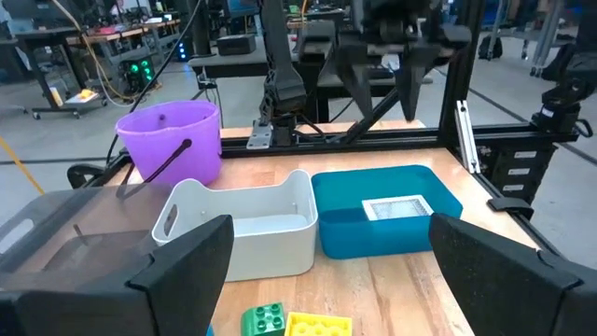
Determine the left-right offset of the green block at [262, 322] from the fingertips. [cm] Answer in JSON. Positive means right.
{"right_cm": -5.0}
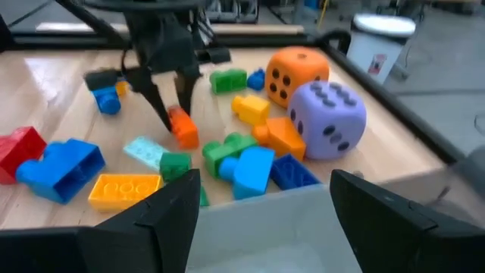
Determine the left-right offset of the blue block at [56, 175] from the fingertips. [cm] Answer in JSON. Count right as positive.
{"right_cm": -19.9}
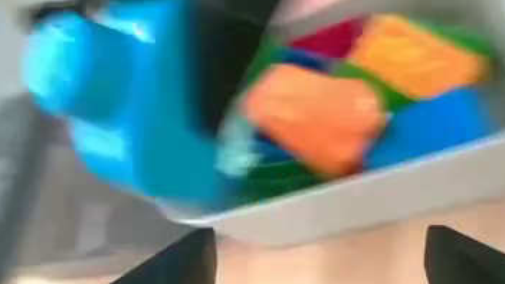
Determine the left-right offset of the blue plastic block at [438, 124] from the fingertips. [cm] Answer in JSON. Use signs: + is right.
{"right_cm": 6.5}
